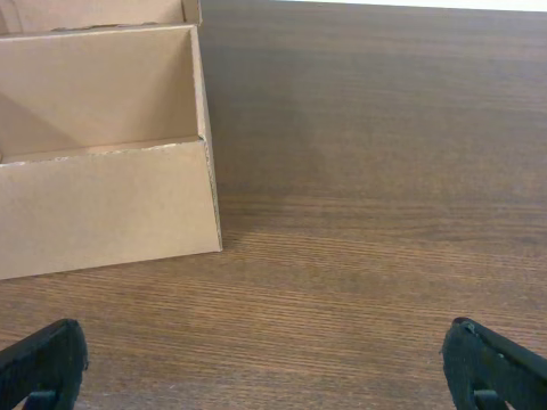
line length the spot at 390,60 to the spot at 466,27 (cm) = 15
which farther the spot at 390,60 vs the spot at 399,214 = spot at 390,60
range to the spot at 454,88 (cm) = 40
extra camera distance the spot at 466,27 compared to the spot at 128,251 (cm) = 26
